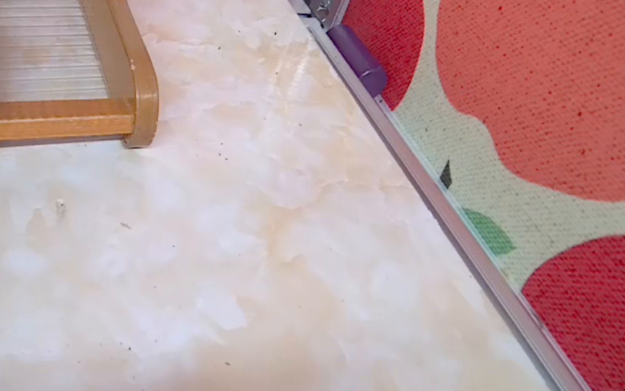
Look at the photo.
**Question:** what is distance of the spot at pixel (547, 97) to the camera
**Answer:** Its depth is about 37.4cm.

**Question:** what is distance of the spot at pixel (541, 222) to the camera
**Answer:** Its depth is about 38.0cm.

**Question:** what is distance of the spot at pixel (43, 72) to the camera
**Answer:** Its depth is about 26.6cm.

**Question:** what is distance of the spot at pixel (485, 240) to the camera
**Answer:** Its depth is about 40.9cm.

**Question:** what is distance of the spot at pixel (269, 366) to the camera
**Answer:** Its depth is about 21.0cm.

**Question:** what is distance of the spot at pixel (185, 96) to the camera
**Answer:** Its depth is about 30.3cm.

